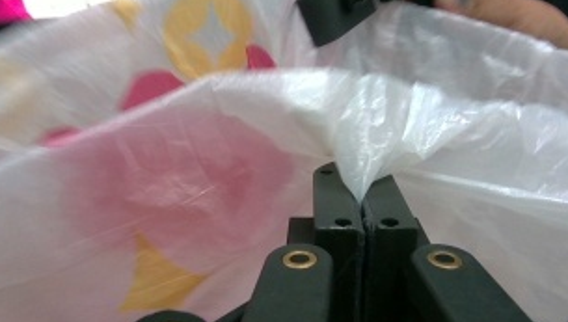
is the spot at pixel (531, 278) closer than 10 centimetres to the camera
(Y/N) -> N.
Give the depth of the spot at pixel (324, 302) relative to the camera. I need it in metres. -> Roughly 0.061 metres.
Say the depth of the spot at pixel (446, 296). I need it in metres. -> Around 0.062 metres.
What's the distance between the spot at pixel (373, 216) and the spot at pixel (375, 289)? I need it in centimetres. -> Best guess: 1.5 centimetres.
